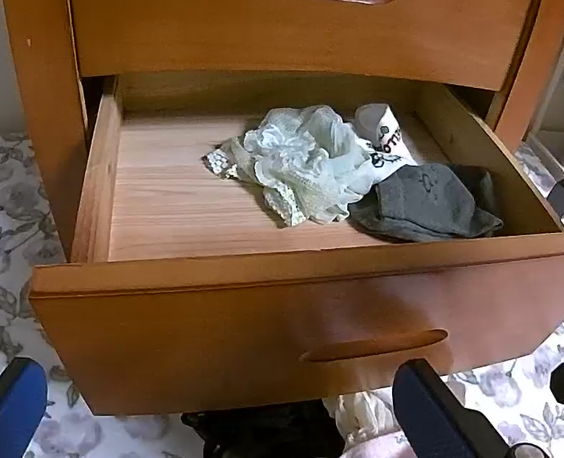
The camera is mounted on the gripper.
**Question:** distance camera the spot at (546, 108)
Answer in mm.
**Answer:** In this image, the depth of the spot at (546, 108) is roughly 886 millimeters.

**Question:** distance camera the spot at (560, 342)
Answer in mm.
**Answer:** In this image, the depth of the spot at (560, 342) is roughly 523 millimeters.

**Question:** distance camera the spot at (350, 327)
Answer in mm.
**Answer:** In this image, the depth of the spot at (350, 327) is roughly 239 millimeters.

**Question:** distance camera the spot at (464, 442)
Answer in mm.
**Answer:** In this image, the depth of the spot at (464, 442) is roughly 81 millimeters.

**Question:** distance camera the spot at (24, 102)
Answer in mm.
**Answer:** In this image, the depth of the spot at (24, 102) is roughly 290 millimeters.

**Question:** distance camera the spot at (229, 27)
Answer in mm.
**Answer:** In this image, the depth of the spot at (229, 27) is roughly 298 millimeters.

